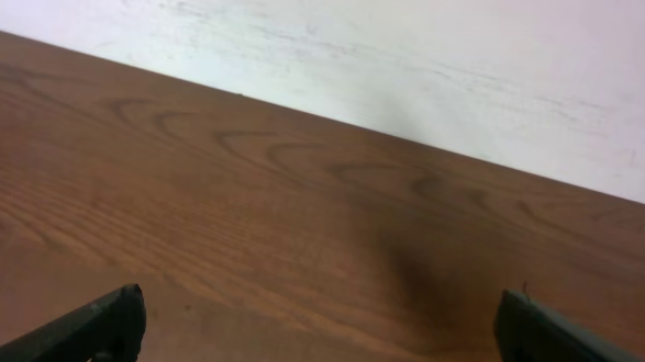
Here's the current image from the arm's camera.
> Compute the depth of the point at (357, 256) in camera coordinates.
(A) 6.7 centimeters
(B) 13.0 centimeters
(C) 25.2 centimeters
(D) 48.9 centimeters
D
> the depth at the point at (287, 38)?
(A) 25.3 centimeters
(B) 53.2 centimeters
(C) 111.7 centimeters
B
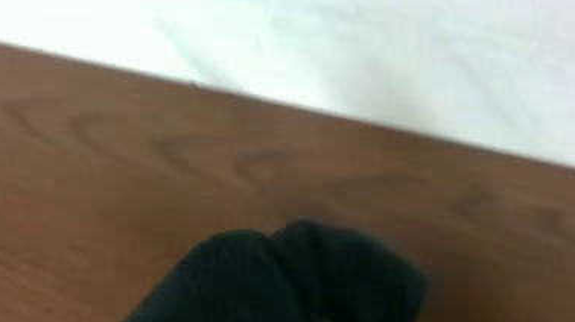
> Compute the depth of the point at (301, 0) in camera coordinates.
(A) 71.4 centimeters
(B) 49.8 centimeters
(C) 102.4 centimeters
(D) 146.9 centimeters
B
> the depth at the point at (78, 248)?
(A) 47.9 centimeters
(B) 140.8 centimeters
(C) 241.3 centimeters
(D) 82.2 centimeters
A
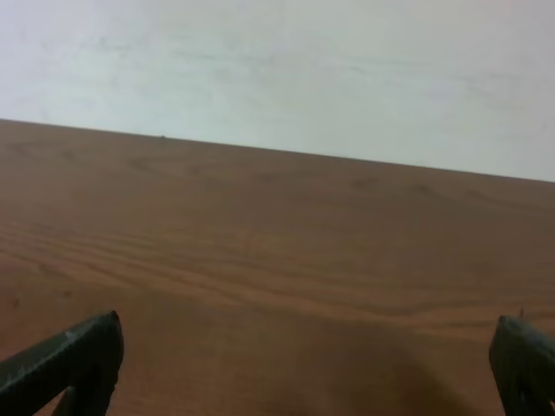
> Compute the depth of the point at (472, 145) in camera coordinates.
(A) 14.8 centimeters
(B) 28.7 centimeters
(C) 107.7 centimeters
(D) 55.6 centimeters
D
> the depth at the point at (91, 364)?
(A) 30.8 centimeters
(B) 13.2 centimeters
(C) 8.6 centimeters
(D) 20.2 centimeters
C
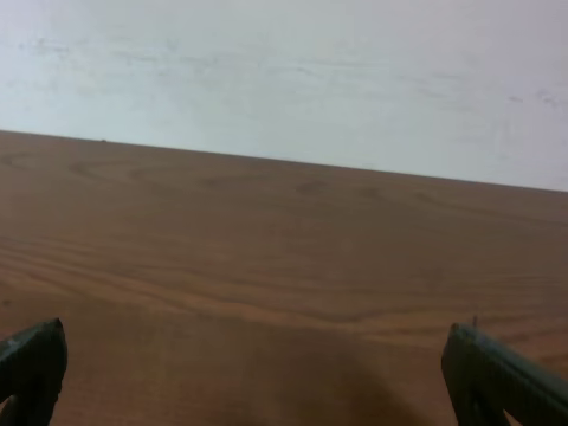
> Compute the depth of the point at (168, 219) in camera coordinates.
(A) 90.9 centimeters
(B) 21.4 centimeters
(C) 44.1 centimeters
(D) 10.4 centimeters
C
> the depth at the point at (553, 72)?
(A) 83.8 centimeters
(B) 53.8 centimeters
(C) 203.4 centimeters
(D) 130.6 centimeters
B
